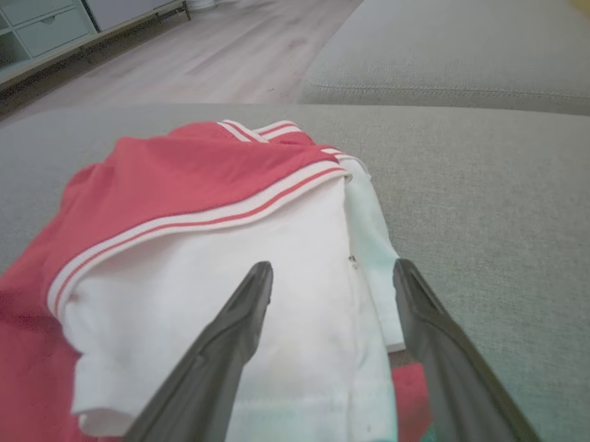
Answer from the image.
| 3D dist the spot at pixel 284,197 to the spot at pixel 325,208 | 2 centimeters. |
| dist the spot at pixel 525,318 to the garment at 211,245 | 15 centimeters. |
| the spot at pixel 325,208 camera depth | 15 centimeters. |
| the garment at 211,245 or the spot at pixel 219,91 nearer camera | The garment at 211,245. |
